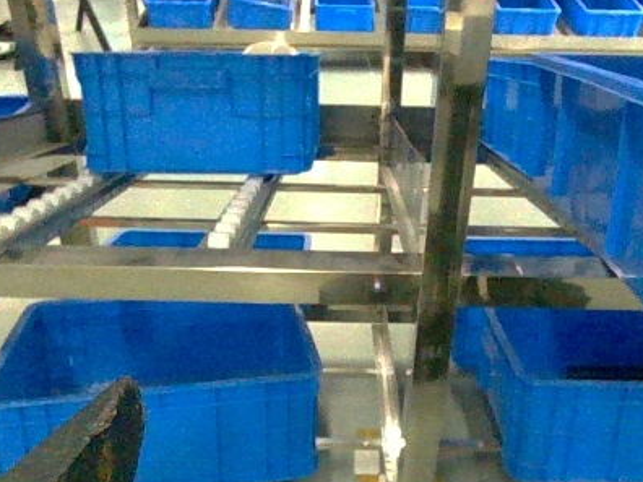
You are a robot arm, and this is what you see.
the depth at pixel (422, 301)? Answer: 615 millimetres
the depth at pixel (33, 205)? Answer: 765 millimetres
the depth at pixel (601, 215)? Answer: 632 millimetres
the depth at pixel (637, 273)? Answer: 534 millimetres
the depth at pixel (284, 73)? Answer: 830 millimetres
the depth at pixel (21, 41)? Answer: 1129 millimetres
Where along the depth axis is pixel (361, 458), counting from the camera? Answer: 1275 millimetres
